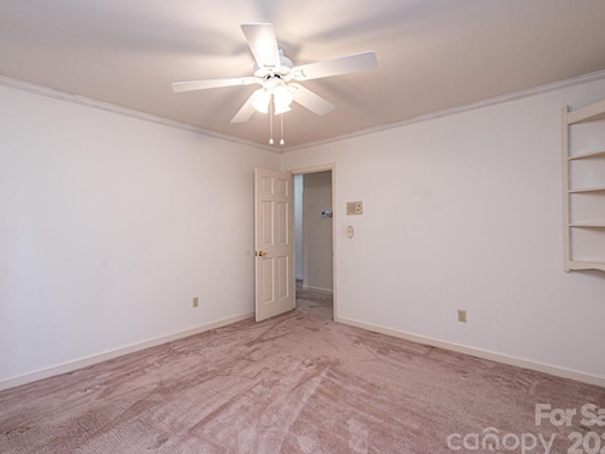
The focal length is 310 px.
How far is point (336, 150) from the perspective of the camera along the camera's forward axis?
4086mm

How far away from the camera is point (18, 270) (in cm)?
225

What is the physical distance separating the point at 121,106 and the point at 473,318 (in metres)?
3.97

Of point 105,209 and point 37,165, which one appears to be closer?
point 37,165

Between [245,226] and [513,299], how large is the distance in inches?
117

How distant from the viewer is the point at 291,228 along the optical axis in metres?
4.64

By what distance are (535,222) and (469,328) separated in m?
1.13

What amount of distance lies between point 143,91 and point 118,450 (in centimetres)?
260

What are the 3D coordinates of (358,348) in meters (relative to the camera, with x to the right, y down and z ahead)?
(0.54, 1.23, 3.23)

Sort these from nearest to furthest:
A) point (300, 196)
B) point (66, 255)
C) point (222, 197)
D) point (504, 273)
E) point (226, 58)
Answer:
point (226, 58) < point (66, 255) < point (504, 273) < point (222, 197) < point (300, 196)

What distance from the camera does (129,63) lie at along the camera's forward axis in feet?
6.78

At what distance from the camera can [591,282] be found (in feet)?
8.69

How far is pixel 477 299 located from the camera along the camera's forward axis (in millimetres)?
3134

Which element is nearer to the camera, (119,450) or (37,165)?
(119,450)

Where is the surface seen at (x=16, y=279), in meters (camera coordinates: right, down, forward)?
(-2.27, 0.41, 2.24)

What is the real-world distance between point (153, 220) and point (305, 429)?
2.39m

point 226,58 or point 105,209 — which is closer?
point 226,58

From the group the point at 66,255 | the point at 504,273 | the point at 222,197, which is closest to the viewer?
the point at 66,255

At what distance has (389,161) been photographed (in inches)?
144

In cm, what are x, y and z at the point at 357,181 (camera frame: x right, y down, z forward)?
(65, -57, 391)

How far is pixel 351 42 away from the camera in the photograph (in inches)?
77.4

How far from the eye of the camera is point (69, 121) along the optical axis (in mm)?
2525

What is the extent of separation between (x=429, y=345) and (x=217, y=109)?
3241 mm
